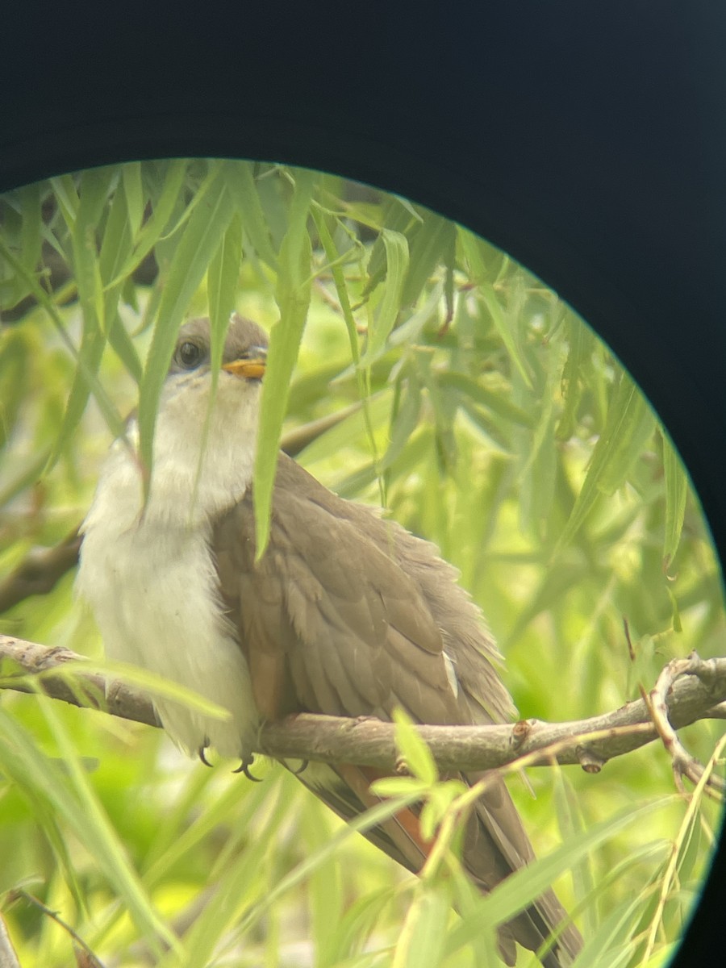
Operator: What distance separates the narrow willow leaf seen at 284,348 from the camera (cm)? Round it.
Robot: Approximately 37 centimeters.
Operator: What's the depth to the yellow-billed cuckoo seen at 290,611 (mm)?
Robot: Looks like 431 millimeters.
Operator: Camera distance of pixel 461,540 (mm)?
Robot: Looks like 442 millimeters.
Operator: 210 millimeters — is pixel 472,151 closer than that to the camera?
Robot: no
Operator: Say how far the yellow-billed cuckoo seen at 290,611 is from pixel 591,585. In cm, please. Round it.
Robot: Estimated: 9 centimeters.
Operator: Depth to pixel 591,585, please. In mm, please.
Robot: The depth is 436 millimeters.
